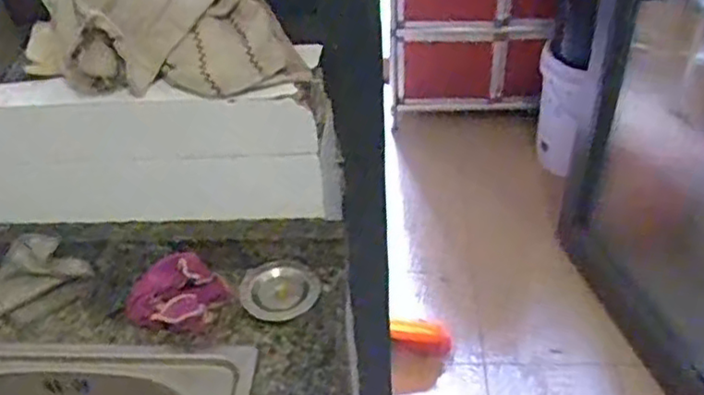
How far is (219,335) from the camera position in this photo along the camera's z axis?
0.692 meters

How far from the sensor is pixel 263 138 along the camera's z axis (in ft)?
2.259

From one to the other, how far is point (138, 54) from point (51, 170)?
0.174 metres

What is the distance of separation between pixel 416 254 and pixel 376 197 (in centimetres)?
92.8

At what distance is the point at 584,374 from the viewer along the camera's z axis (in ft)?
5.148

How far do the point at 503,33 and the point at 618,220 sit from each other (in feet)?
2.813

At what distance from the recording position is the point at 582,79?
1798mm

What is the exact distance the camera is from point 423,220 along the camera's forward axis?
199.7 cm

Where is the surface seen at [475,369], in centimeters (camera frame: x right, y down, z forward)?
(29.0, 40.5, 158.9)

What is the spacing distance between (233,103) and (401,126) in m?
1.600

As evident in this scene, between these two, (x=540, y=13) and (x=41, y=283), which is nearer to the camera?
(x=41, y=283)

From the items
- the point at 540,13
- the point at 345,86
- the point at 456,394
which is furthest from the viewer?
the point at 540,13

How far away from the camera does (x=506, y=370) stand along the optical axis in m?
1.592

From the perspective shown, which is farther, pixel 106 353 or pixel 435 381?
pixel 435 381

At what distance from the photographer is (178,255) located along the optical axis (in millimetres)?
721

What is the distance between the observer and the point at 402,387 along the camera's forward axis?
1536 mm

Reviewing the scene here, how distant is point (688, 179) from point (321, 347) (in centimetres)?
112.1

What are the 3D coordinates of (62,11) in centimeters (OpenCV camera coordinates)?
(-26.8, -17.2, 62.7)

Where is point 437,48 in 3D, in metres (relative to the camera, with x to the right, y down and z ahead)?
(0.271, -0.472, 2.142)

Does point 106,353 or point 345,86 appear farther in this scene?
point 345,86

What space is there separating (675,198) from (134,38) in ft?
4.226

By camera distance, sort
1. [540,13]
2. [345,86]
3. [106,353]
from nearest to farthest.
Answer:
[106,353], [345,86], [540,13]

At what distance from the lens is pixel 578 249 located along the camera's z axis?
1630mm
